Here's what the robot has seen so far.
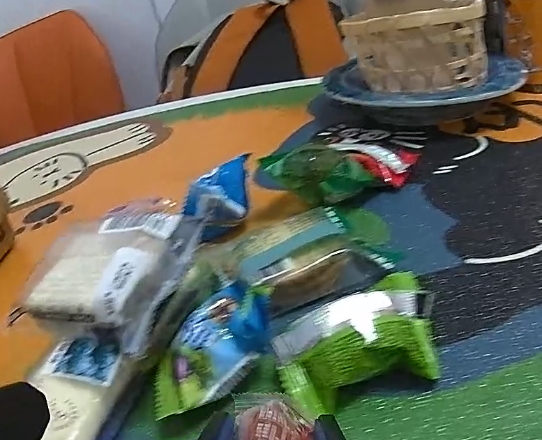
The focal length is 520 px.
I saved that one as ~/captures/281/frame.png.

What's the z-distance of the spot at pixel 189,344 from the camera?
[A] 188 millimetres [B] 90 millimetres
[A]
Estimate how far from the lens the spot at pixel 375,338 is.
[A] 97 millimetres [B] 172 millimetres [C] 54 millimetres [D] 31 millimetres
[B]
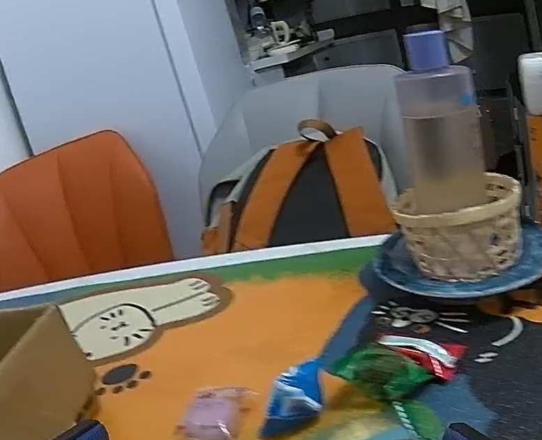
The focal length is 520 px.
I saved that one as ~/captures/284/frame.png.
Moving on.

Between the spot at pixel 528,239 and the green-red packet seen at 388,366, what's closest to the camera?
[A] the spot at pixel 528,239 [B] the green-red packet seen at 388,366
[B]
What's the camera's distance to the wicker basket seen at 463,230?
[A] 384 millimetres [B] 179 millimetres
[A]
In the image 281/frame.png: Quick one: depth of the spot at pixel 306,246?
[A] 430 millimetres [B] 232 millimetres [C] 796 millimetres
[B]
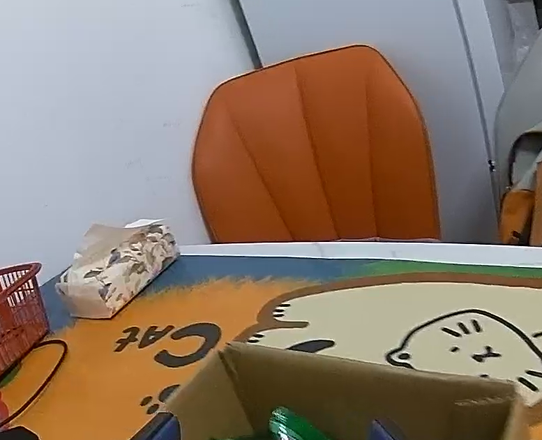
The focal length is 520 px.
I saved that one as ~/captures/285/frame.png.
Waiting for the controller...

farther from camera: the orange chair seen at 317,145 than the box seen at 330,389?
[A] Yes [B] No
[A]
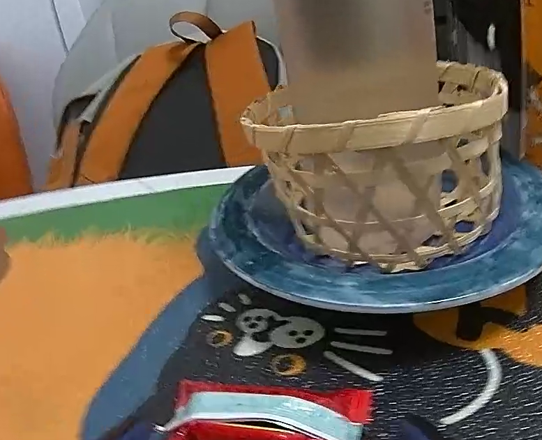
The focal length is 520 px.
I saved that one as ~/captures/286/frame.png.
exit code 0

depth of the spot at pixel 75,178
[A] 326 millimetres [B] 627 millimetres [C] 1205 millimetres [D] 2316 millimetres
[B]
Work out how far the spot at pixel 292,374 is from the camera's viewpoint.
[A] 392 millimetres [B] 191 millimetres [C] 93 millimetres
[B]
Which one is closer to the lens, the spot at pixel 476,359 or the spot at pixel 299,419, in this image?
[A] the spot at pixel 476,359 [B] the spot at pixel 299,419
[B]
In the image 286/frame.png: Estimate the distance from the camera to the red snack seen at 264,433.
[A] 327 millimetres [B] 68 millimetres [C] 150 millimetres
[C]
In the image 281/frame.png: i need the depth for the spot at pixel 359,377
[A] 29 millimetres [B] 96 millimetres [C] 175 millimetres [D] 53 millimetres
[C]
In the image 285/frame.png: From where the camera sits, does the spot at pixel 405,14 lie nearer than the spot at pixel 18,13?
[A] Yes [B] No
[B]
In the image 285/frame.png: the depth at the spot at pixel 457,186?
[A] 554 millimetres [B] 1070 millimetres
[B]
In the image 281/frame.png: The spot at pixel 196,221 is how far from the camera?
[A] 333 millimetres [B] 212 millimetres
[B]
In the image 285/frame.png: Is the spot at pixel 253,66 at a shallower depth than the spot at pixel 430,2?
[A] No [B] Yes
[A]
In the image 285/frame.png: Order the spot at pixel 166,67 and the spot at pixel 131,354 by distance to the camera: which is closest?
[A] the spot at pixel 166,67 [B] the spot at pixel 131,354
[B]
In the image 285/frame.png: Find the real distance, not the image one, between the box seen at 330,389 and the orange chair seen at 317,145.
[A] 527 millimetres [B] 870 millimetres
[B]
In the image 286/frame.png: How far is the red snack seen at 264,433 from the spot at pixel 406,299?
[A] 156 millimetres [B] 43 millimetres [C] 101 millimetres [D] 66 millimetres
[D]
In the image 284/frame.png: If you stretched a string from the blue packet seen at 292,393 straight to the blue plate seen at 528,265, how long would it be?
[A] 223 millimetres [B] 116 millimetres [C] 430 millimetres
[A]
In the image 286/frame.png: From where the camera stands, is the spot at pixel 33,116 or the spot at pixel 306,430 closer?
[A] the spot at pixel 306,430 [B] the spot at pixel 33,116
[A]
